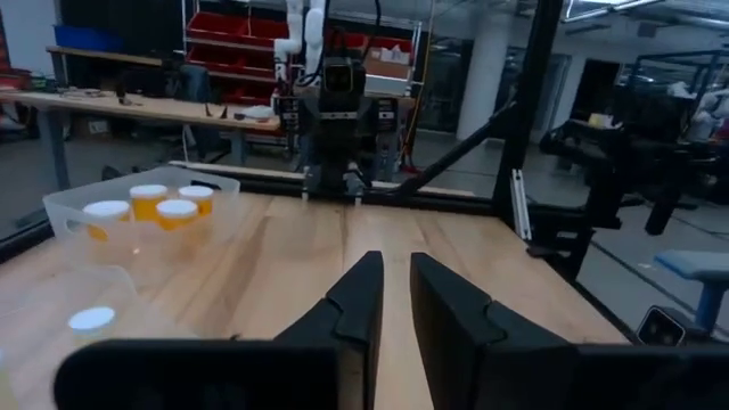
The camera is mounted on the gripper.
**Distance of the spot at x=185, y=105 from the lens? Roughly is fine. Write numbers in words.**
two hundred fifty-one centimetres

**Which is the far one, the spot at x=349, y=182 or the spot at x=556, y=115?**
the spot at x=556, y=115

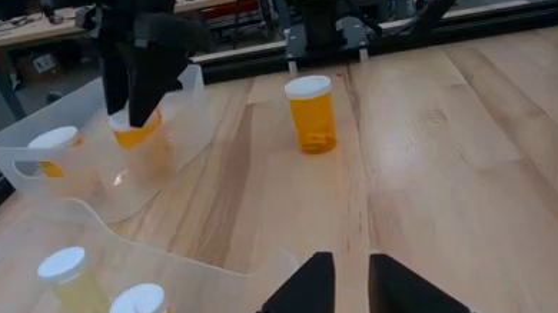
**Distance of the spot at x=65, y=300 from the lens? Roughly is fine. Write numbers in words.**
twenty-seven centimetres

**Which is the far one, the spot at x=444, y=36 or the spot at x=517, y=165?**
the spot at x=444, y=36

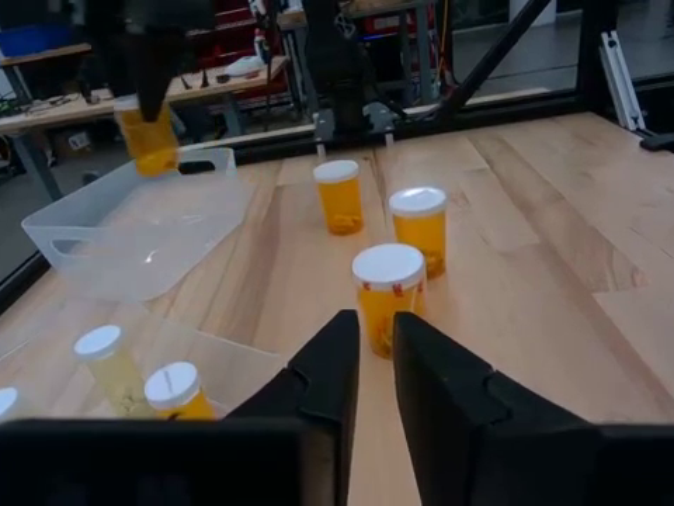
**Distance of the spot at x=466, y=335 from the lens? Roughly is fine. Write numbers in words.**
thirty-two centimetres

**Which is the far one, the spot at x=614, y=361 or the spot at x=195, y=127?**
the spot at x=195, y=127

